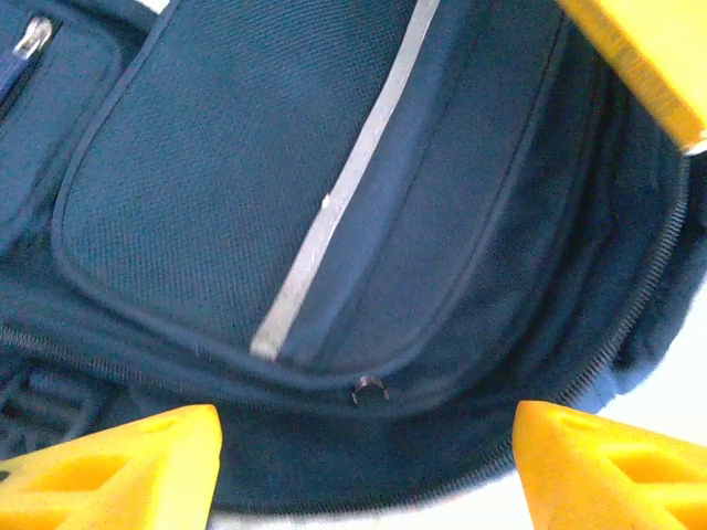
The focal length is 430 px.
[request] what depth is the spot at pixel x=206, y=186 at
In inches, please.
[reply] 6.4
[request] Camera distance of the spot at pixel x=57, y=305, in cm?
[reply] 15.0
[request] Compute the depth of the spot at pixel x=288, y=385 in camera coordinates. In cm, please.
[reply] 14.5
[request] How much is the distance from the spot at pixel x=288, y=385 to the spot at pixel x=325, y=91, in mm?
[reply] 114
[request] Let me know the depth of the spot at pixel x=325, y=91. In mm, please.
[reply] 172
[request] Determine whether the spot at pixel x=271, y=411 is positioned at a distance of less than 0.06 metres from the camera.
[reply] No
